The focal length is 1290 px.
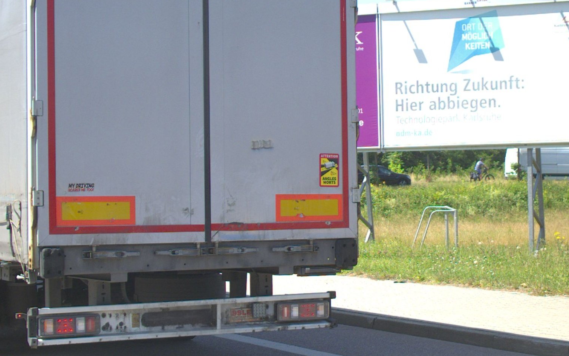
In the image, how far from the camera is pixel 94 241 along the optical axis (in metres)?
8.34

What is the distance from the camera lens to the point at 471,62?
34.9m

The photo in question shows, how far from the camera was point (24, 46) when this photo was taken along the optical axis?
28.2 ft

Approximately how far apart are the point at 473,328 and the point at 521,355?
3.75 ft

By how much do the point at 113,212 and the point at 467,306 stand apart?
6.51 metres

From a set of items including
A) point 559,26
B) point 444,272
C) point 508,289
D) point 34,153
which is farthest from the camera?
point 559,26

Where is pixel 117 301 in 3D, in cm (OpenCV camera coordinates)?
(-162, 119, 1248)

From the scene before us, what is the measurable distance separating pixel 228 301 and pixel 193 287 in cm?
30

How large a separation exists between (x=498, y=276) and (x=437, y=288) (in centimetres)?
76

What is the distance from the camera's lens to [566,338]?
441 inches

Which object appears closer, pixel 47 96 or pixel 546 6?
pixel 47 96

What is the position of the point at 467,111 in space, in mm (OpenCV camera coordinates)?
(4953, -1790, 34995)

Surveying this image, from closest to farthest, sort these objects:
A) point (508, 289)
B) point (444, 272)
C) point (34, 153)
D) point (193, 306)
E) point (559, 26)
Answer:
point (34, 153) < point (193, 306) < point (508, 289) < point (444, 272) < point (559, 26)

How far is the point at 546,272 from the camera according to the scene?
51.9ft

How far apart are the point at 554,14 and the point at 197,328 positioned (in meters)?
26.7

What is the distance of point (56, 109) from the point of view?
8.31 m

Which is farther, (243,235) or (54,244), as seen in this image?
(243,235)

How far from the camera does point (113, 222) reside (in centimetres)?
842

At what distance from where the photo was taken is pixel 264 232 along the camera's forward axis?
29.4 feet

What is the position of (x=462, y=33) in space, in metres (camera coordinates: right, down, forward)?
(4.82, -3.90, 35.02)

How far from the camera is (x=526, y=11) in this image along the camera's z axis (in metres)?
34.3

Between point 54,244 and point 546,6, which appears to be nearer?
point 54,244

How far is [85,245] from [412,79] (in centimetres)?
2769
